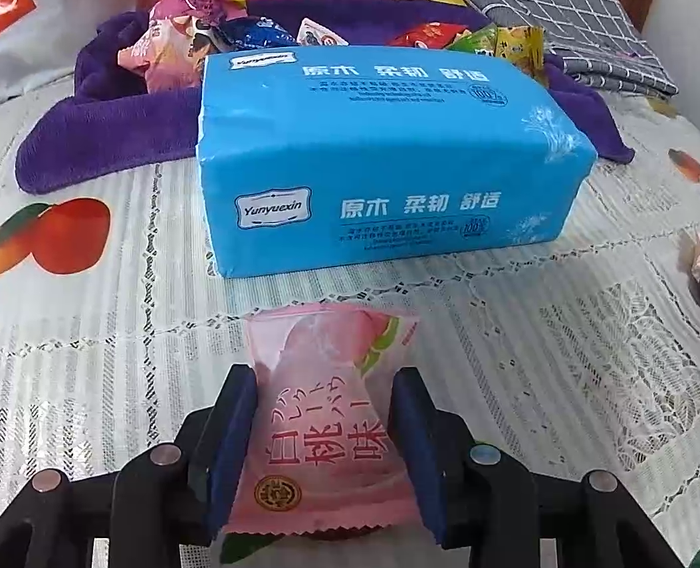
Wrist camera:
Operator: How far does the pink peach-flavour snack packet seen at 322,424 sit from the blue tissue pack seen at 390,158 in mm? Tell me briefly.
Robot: Around 82mm, point to point.
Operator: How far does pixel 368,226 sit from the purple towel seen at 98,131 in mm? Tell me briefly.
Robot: Around 145mm, point to point.
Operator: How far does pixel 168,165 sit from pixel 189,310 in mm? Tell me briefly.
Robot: Around 95mm, point to point.
